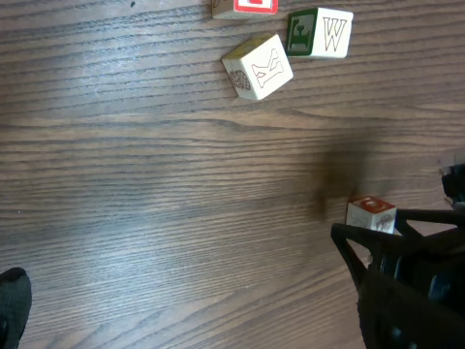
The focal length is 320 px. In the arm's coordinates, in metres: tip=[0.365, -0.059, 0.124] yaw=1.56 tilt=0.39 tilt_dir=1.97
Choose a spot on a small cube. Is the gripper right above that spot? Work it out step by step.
Small cube: at (257, 63)
Going straight down, the gripper lands at: (119, 169)
Offset right in the picture: about 0.084 m
Offset up in the picture: about 0.069 m
Picture right, in the arm's axes = (cos(yaw), sin(yaw)) = (cos(1.56), sin(1.56)) = (0.011, 1.000)
Picture up, in the arm's axes = (-sin(yaw), cos(yaw)) = (-1.000, 0.011)
Move = offset right * picture right + offset up * picture up = 0.084 * (0.011, 1.000) + 0.069 * (-1.000, 0.011) = (-0.068, 0.085) m
Target = tip + move = (0.365, -0.059) + (-0.068, 0.085) = (0.297, 0.026) m
Length of the move = sqrt((-0.068)^2 + 0.085^2) = 0.109 m
Lined up (within 0.02 m)? 0.109 >= 0.02, so no
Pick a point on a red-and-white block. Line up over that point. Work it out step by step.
Red-and-white block: at (370, 214)
Going straight down, the gripper lands at: (119, 169)
Offset right in the picture: about 0.217 m
Offset up in the picture: about -0.057 m
Picture right, in the arm's axes = (cos(yaw), sin(yaw)) = (cos(1.56), sin(1.56)) = (0.011, 1.000)
Picture up, in the arm's axes = (-sin(yaw), cos(yaw)) = (-1.000, 0.011)
Move = offset right * picture right + offset up * picture up = 0.217 * (0.011, 1.000) + (-0.057) * (-1.000, 0.011) = (0.059, 0.216) m
Target = tip + move = (0.365, -0.059) + (0.059, 0.216) = (0.424, 0.157) m
Length of the move = sqrt(0.059^2 + 0.216^2) = 0.224 m
Already lined up (within 0.02 m)? 0.224 >= 0.02, so no
